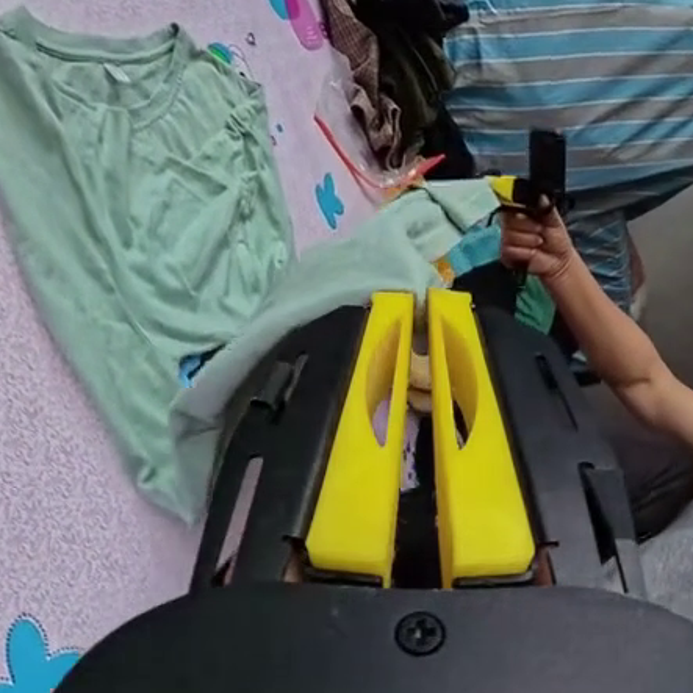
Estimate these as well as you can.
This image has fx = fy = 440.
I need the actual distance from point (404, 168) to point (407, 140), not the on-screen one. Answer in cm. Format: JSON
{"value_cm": 8.0}
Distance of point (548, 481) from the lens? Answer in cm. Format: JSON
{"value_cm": 7.0}
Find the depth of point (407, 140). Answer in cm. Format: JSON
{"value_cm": 99.1}
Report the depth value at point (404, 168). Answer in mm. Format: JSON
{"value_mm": 985}
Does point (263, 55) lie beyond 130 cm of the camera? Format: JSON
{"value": false}
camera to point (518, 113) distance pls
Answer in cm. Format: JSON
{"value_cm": 116.1}
